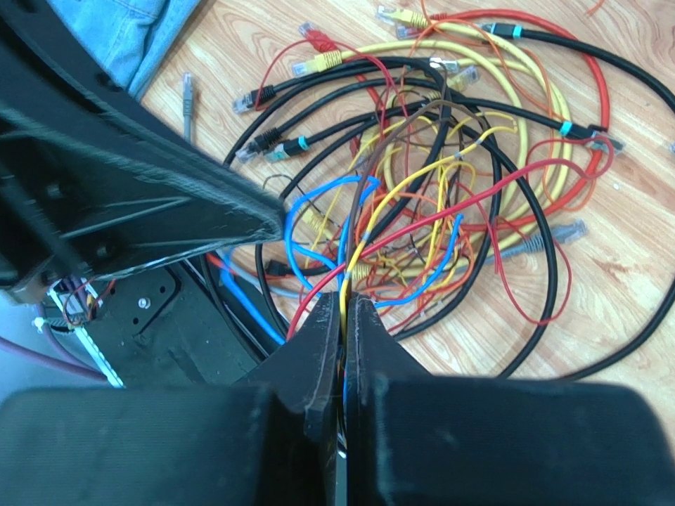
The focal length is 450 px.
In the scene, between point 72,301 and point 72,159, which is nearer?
point 72,159

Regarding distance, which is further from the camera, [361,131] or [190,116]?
[190,116]

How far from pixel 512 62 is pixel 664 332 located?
8.94 inches

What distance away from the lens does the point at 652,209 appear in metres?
0.317

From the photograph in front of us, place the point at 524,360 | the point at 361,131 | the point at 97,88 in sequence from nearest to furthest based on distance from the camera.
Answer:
the point at 97,88
the point at 524,360
the point at 361,131

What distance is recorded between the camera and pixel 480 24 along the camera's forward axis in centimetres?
36.5

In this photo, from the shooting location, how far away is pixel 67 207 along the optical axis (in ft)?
0.542

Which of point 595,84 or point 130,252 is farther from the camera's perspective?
point 595,84

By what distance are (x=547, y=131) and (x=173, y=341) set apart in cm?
36.2

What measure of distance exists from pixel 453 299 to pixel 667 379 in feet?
0.495

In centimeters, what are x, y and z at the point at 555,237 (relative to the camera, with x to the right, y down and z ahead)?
(15.9, -1.1, 32.7)

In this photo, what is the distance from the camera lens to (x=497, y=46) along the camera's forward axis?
0.360 metres

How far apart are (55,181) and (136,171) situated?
3.2 cm

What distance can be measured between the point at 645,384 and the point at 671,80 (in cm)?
21.8

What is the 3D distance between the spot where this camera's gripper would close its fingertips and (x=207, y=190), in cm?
6.2

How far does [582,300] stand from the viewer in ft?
1.061

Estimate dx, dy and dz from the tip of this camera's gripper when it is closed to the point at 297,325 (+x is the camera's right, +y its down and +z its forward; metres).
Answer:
(-0.035, 0.046, 0.240)

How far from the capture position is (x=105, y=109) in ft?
0.501

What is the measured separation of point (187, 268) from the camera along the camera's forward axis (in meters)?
0.425

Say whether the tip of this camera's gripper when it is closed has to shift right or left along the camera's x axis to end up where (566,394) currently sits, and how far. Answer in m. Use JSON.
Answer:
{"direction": "right", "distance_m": 0.016}

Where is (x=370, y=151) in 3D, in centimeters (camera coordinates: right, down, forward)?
(2.8, -8.5, 37.8)

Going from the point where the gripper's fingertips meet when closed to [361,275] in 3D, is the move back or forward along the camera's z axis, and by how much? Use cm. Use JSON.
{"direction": "forward", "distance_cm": 21.6}

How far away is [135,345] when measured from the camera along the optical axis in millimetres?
425

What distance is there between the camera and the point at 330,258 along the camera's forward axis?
379mm

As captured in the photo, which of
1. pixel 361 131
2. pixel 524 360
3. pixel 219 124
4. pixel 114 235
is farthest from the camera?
pixel 219 124

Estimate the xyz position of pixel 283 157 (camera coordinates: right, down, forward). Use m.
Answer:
(-0.049, -0.086, 0.408)
